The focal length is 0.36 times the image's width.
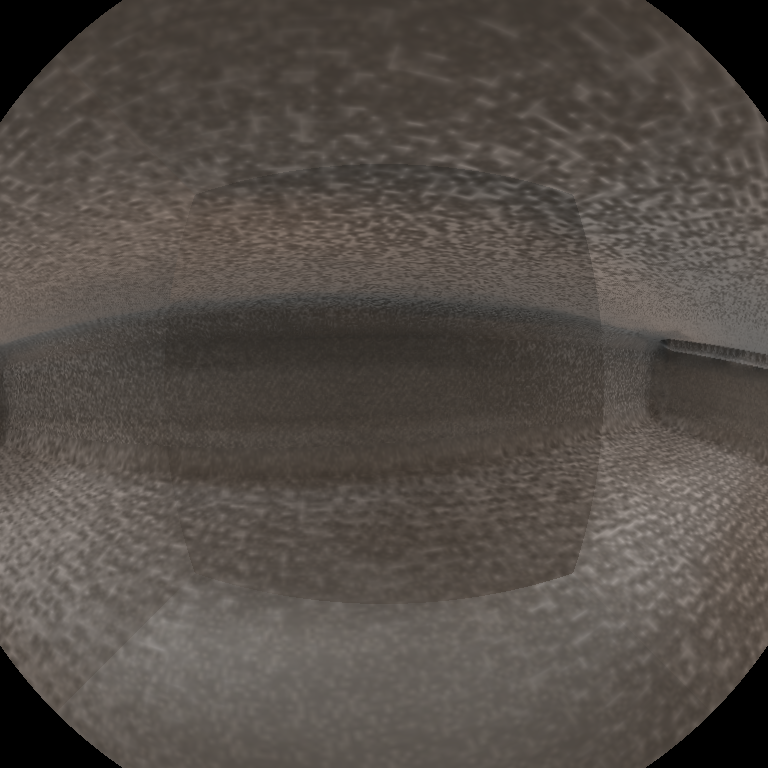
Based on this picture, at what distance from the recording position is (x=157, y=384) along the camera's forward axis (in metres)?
0.353

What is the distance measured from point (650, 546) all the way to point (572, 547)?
11.4 centimetres

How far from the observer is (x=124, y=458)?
1.072ft

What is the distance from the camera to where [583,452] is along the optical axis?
1.496ft

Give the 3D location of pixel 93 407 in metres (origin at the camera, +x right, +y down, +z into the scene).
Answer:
(-0.551, 0.045, 0.324)

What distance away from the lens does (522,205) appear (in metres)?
0.065

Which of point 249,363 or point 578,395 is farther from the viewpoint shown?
point 578,395

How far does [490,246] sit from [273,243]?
98mm

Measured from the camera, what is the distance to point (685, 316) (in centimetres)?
15.8

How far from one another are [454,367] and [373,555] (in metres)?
0.311

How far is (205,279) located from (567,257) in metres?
0.223

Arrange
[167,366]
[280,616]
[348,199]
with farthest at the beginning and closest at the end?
[167,366] → [280,616] → [348,199]

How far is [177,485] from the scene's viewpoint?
321 millimetres

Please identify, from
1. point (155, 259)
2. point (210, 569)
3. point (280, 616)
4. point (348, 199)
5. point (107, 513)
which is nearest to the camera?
point (348, 199)

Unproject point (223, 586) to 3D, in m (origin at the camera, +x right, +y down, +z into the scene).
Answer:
(-0.148, 0.187, 0.180)

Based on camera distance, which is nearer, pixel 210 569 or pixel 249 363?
pixel 210 569

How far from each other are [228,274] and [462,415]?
411 mm

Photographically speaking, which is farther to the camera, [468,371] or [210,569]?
[468,371]

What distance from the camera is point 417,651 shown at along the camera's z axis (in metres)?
0.138

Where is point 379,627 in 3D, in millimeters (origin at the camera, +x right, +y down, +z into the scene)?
(-4, 192, 162)

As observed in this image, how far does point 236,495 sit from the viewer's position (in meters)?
0.331

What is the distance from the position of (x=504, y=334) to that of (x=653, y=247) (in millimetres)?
390

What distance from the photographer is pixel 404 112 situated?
0.033 metres
